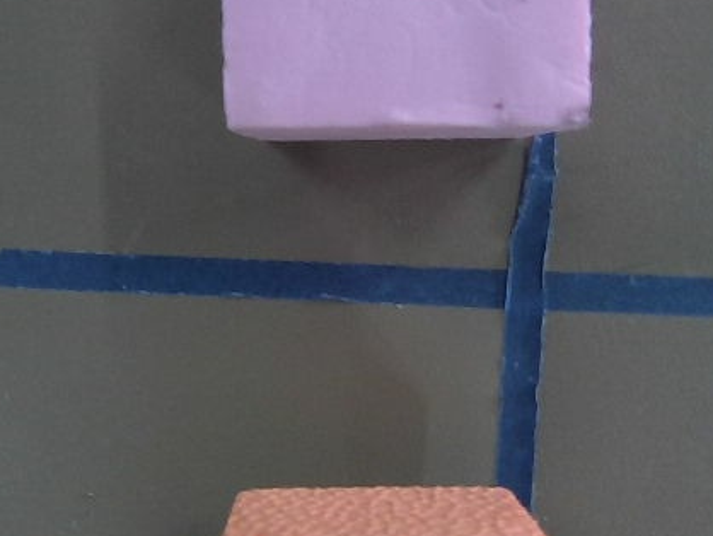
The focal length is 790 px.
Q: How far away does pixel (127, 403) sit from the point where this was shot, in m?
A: It's roughly 0.198 m from the lens.
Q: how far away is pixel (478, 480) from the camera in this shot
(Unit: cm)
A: It's about 20.2 cm away.
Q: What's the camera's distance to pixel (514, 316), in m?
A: 0.197 m or so.
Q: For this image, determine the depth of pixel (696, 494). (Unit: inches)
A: The depth is 8.0 in.
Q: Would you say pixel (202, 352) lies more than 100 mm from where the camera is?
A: Yes
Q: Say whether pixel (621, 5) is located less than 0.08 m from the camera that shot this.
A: No
